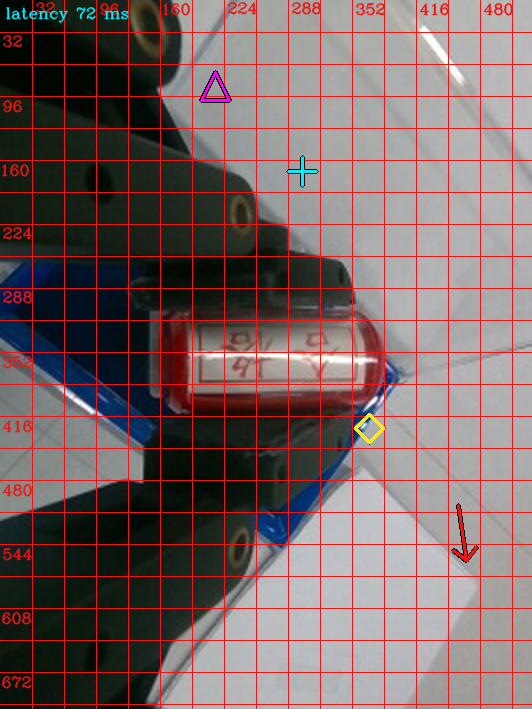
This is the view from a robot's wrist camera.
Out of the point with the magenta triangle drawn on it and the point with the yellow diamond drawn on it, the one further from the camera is the point with the yellow diamond drawn on it.
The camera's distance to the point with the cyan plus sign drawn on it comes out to 7.6 inches.
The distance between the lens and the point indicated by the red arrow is 9.3 inches.
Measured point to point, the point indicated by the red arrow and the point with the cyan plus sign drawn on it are 7.7 inches apart.
